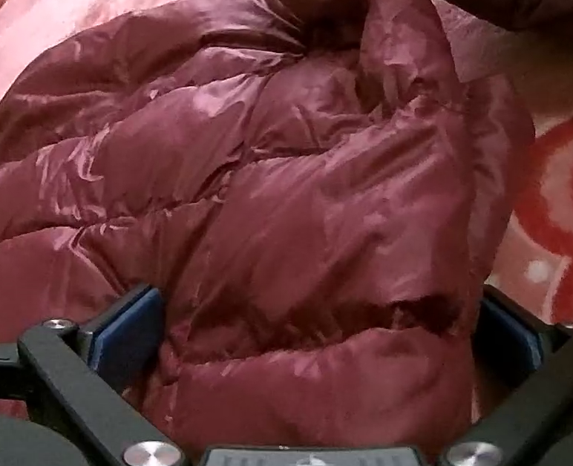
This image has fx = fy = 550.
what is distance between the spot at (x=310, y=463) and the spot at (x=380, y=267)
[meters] Roughly 0.042m.
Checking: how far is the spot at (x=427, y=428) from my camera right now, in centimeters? 8.3cm from the camera.
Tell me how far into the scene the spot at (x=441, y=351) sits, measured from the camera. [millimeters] It's 89mm away.
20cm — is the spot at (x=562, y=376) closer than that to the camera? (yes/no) yes
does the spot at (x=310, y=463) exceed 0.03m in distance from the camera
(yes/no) yes
